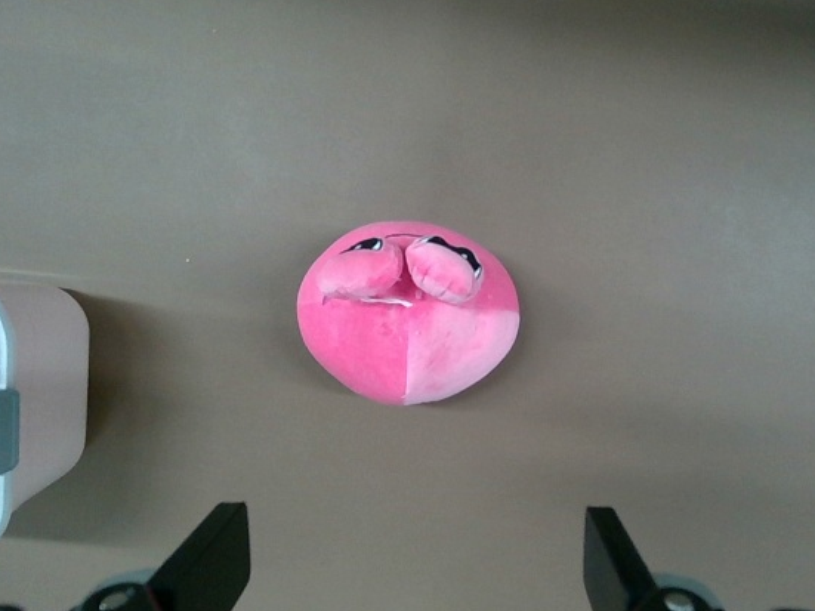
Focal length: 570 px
To bring the jaws onto the toy located at 406,306 vertically in the wrist view, the gripper should travel 3.4 cm up.
The grey clip is located 39.9 cm from the end effector's fingertips.
The gripper's remaining advance to be level with the toy located at 406,306 is 26.3 cm.
Measured against the claw, the toy located at 406,306 lies left.
